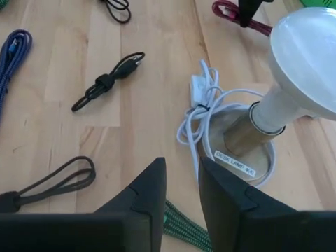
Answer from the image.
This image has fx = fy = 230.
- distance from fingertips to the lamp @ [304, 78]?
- It measures 9.4 centimetres.
